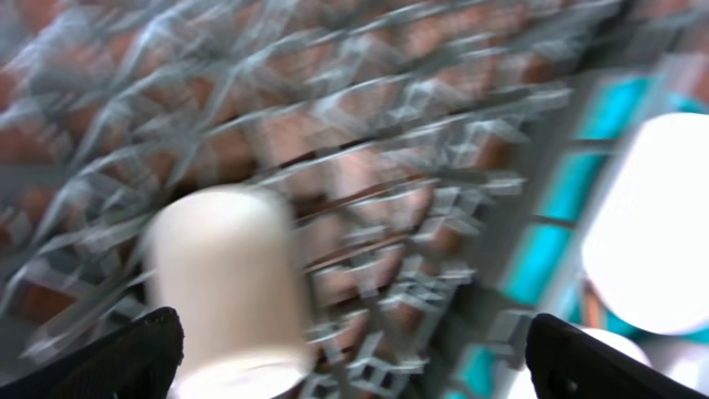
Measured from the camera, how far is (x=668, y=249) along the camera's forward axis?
0.321 m

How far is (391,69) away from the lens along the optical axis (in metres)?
0.245

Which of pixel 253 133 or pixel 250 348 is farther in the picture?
pixel 253 133

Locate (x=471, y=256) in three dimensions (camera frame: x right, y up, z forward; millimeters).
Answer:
(84, -41, 262)

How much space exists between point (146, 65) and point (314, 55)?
0.101 metres

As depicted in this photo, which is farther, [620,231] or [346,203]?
[620,231]

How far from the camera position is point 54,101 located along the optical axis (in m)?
0.203

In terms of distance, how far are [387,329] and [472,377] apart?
0.233 ft

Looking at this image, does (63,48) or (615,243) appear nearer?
(63,48)

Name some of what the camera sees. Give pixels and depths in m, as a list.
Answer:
- small white cup (226,288): 0.147 m

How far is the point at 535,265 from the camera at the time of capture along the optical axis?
11.72 inches

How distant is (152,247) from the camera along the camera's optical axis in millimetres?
172

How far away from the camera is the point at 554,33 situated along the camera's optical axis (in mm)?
260

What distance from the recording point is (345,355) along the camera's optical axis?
0.874 feet

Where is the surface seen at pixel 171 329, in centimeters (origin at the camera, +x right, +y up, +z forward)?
(-4.7, -3.3, 9.0)

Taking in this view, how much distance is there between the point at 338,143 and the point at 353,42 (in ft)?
0.218

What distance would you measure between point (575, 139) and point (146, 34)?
0.271 m

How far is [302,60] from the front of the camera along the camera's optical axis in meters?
0.232
